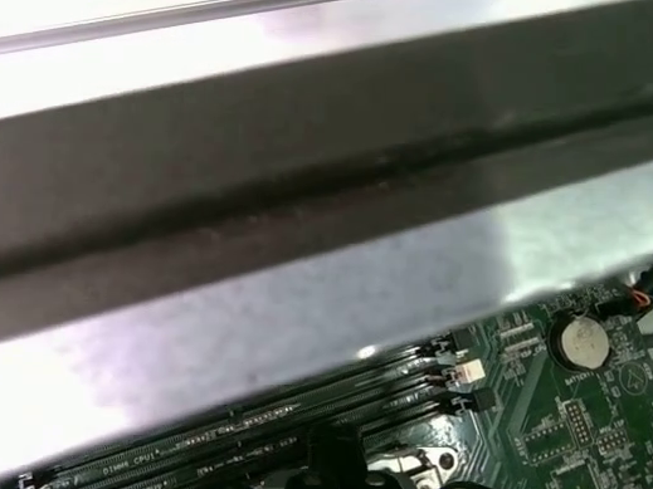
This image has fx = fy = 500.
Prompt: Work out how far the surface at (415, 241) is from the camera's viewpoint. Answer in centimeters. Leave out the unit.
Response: 3.1

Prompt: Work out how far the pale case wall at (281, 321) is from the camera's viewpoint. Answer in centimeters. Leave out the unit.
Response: 2.8

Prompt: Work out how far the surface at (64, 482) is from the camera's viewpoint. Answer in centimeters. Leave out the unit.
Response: 15.0

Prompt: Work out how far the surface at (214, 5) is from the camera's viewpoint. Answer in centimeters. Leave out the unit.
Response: 22.3

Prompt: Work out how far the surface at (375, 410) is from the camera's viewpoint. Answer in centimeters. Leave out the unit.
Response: 17.5

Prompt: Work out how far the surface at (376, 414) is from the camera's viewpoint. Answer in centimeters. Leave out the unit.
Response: 17.5

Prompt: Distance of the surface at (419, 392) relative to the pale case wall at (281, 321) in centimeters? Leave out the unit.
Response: 16.2

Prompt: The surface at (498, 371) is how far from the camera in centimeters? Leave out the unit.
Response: 19.0

